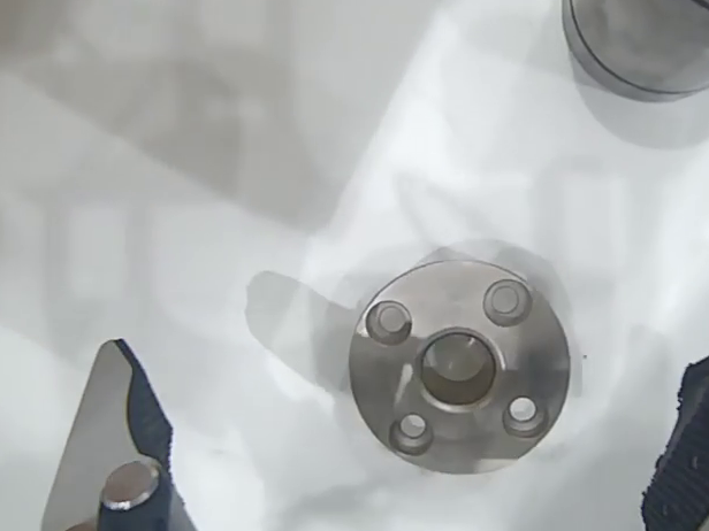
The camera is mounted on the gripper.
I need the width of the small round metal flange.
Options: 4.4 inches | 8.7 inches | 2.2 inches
2.2 inches
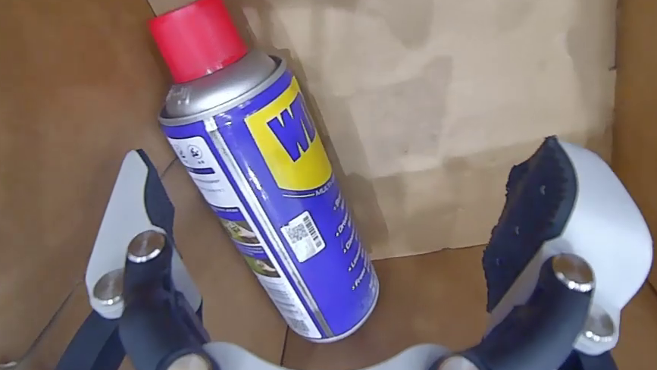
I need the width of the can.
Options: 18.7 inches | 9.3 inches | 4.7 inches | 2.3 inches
2.3 inches
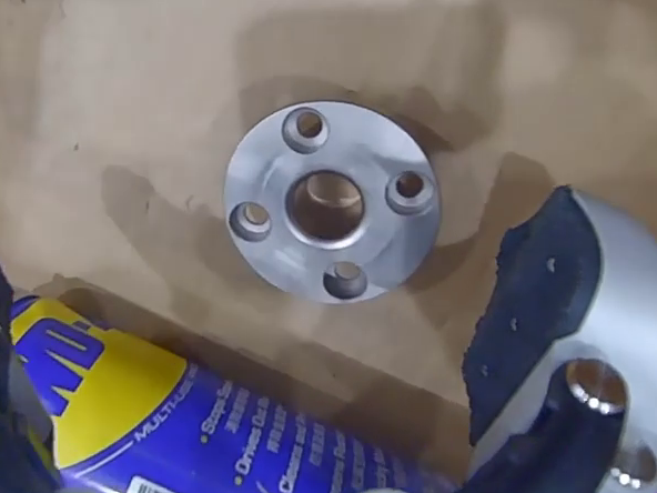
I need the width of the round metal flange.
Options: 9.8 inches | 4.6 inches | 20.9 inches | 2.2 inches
2.2 inches
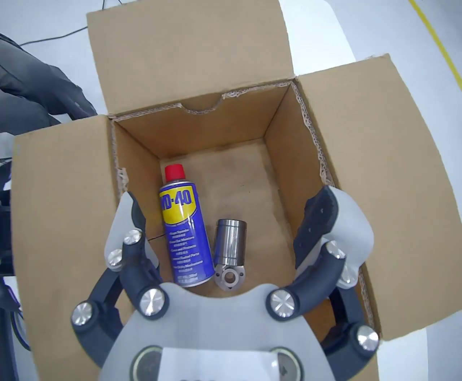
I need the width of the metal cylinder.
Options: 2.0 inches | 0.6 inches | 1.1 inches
2.0 inches
